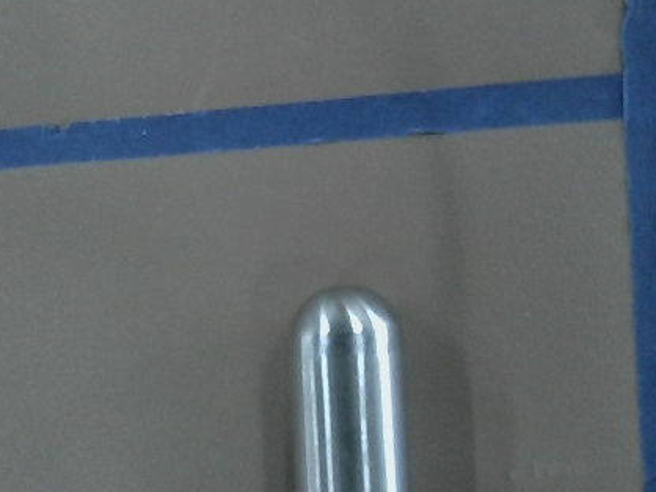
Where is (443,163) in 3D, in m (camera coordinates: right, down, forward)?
(0.026, -0.019, 0.167)

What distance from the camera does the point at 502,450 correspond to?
6.64 inches

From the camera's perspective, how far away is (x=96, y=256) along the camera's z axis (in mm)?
176

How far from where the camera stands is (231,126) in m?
0.171

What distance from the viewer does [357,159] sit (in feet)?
0.553

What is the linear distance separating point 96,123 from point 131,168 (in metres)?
0.014

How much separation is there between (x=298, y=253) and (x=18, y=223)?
7.1 cm

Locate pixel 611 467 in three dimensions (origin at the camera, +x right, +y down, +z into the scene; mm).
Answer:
(63, 50, 167)

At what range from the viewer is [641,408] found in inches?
6.50

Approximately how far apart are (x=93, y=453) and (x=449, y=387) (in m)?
0.088

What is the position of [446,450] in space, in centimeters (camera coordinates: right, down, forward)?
(2.7, 4.7, 17.0)

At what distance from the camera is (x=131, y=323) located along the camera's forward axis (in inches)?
6.91

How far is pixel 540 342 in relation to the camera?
16.7 centimetres

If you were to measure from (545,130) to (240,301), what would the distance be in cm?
7.9

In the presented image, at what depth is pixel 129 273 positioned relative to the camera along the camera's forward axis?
175 millimetres

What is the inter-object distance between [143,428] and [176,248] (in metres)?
0.045

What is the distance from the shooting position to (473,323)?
0.551 ft

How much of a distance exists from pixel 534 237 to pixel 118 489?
0.116 meters
